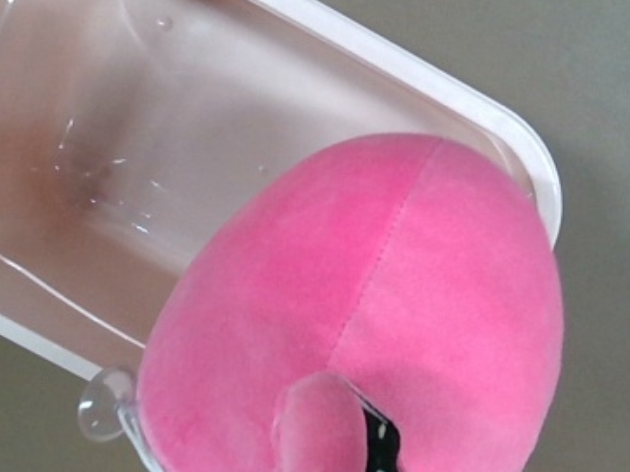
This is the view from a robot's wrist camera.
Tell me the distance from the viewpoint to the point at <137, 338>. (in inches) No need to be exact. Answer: 16 inches
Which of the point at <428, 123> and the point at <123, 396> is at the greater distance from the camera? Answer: the point at <428, 123>
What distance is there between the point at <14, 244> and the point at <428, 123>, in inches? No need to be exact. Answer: 11 inches
